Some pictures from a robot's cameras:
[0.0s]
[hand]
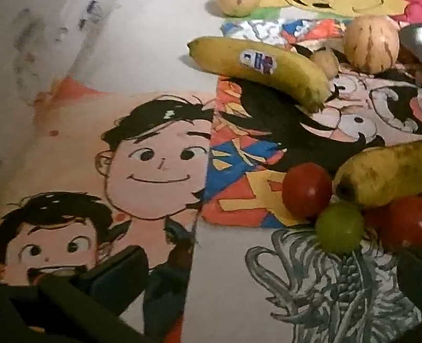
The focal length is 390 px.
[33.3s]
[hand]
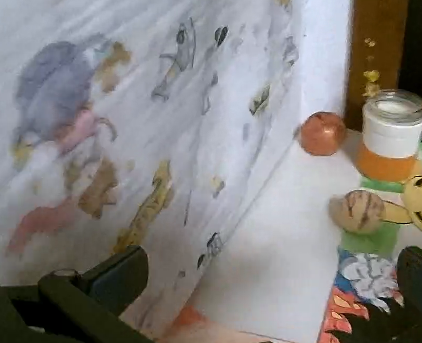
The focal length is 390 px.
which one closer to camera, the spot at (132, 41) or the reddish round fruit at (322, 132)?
The spot at (132, 41).
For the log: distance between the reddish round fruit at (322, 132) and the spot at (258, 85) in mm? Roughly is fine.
222 millimetres.
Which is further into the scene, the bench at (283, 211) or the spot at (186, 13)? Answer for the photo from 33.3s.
The bench at (283, 211).
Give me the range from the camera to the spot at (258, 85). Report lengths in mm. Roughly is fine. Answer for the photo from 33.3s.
332 millimetres.
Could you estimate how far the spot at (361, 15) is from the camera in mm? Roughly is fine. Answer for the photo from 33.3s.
484 millimetres.
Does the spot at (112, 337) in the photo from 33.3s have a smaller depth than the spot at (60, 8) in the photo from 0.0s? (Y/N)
Y.
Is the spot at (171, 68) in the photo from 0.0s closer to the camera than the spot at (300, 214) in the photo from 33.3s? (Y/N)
Y.
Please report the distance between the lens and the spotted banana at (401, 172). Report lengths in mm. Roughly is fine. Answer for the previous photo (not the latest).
191 millimetres.
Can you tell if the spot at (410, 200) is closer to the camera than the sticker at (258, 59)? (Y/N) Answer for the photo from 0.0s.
Y.
